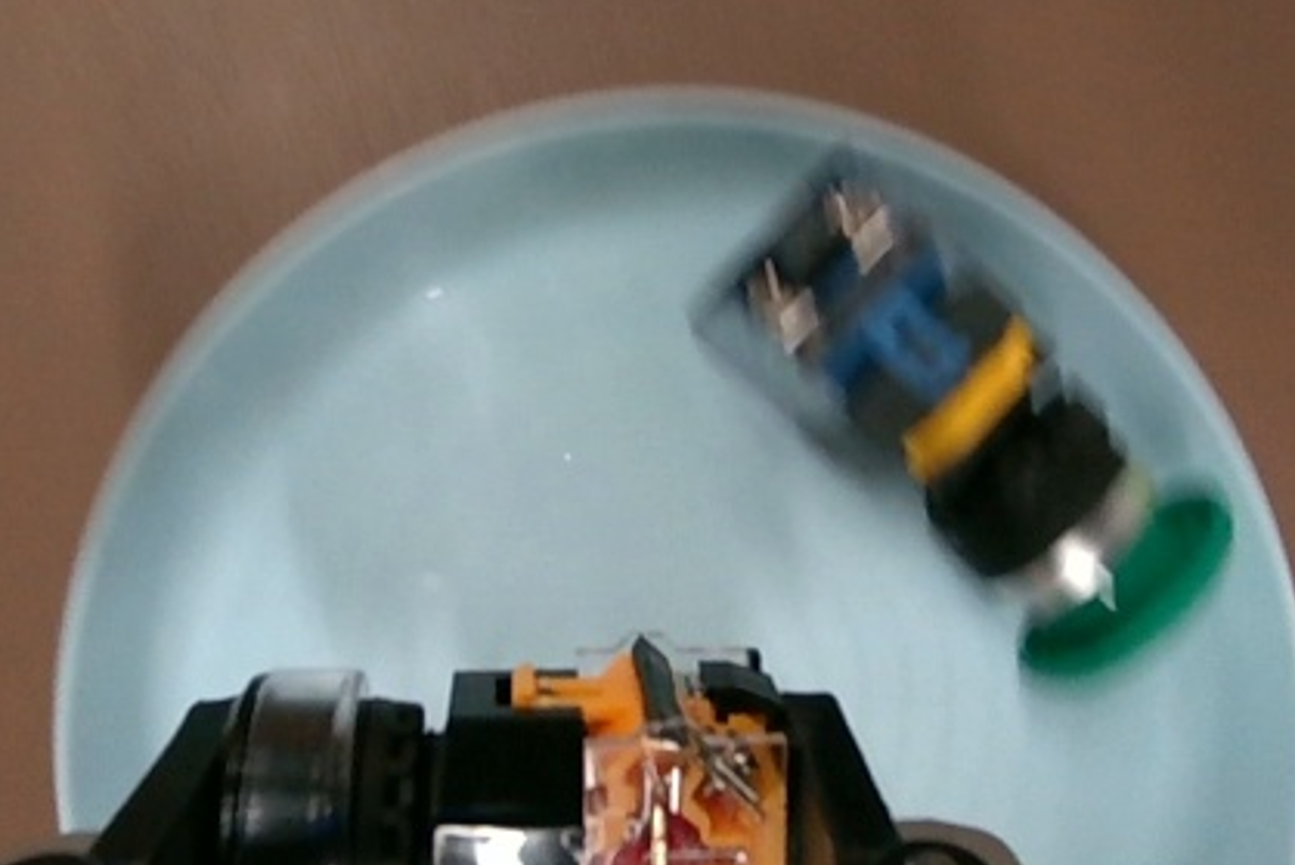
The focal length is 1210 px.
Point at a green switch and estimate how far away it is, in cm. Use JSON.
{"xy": [955, 420], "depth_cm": 16.1}
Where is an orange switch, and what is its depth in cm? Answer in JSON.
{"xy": [664, 854], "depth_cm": 12.9}
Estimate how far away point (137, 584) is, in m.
0.18
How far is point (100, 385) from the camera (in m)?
0.20
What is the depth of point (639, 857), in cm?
12.8
